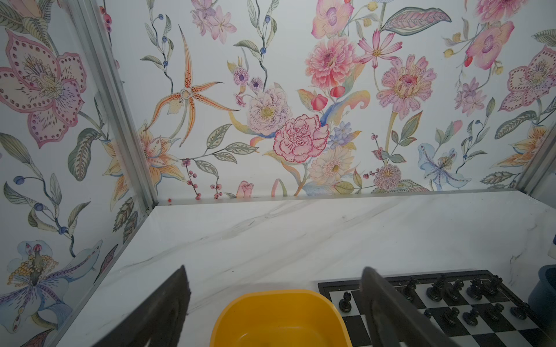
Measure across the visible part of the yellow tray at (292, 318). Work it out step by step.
Physical size ≈ 15.5 cm
Opposite edges: (218, 318), (341, 318)
Size in pixels = 341 − 218 = 123 px
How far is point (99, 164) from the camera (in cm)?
42.5
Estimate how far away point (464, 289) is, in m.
0.326
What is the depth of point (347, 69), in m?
0.486
